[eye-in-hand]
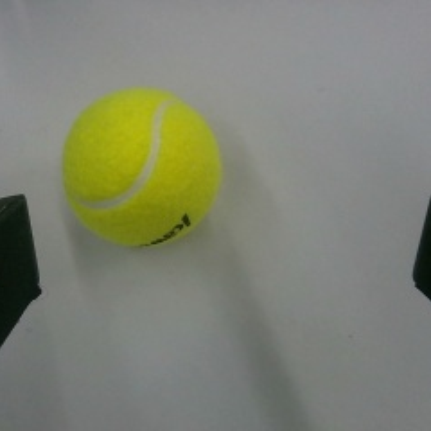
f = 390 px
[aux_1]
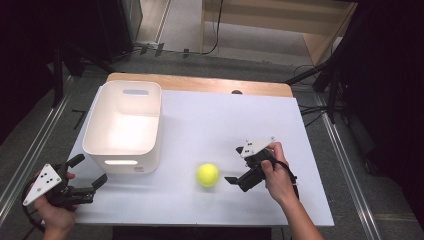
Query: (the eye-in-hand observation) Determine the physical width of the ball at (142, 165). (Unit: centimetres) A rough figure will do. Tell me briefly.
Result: The ball at (142, 165): about 6 centimetres.
